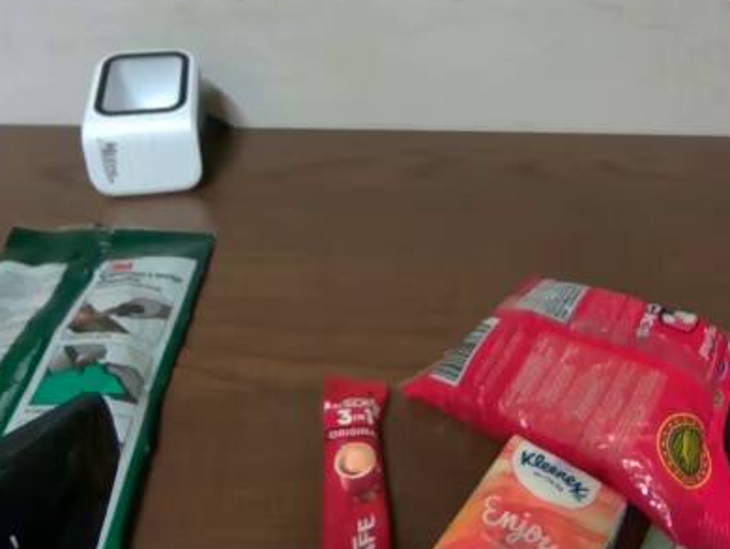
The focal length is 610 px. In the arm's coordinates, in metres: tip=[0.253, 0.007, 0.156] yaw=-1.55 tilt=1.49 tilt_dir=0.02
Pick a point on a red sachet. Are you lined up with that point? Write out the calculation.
Red sachet: at (594, 371)
Spot straight below the gripper: below the image
Error right in the image ~ 0.083 m
Error up in the image ~ 0.141 m
Image right, in the arm's axes = (cos(yaw), sin(yaw)) = (cos(-1.55), sin(-1.55)) = (0.021, -1.000)
Image up, in the arm's axes = (-sin(yaw), cos(yaw)) = (1.000, 0.021)
Move = error right * image right + error up * image up = 0.083 * (0.021, -1.000) + 0.141 * (1.000, 0.021) = (0.143, -0.080) m
New position = tip + move = (0.253, 0.007) + (0.143, -0.080) = (0.396, -0.073) m
Distance to move = sqrt(0.143**2 + (-0.080)**2) = 0.164 m
Lined up (within 0.02 m)? 0.164 >= 0.02, so no
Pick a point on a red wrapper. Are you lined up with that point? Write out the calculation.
Red wrapper: at (352, 491)
Spot straight below the gripper: below the image
Error right in the image ~ -0.025 m
Error up in the image ~ 0.102 m
Image right, in the arm's axes = (cos(yaw), sin(yaw)) = (cos(-1.55), sin(-1.55)) = (0.021, -1.000)
Image up, in the arm's axes = (-sin(yaw), cos(yaw)) = (1.000, 0.021)
Move = error right * image right + error up * image up = -0.025 * (0.021, -1.000) + 0.102 * (1.000, 0.021) = (0.101, 0.027) m
New position = tip + move = (0.253, 0.007) + (0.101, 0.027) = (0.354, 0.034) m
Distance to move = sqrt(0.101**2 + 0.027**2) = 0.105 m
Lined up (within 0.02 m)? 0.105 >= 0.02, so no
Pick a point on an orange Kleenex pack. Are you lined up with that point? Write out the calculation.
Orange Kleenex pack: at (540, 510)
Spot straight below the gripper: below the image
Error right in the image ~ 0.050 m
Error up in the image ~ 0.082 m
Image right, in the arm's axes = (cos(yaw), sin(yaw)) = (cos(-1.55), sin(-1.55)) = (0.021, -1.000)
Image up, in the arm's axes = (-sin(yaw), cos(yaw)) = (1.000, 0.021)
Move = error right * image right + error up * image up = 0.050 * (0.021, -1.000) + 0.082 * (1.000, 0.021) = (0.083, -0.048) m
New position = tip + move = (0.253, 0.007) + (0.083, -0.048) = (0.336, -0.041) m
Distance to move = sqrt(0.083**2 + (-0.048)**2) = 0.096 m
Lined up (within 0.02 m)? 0.096 >= 0.02, so no
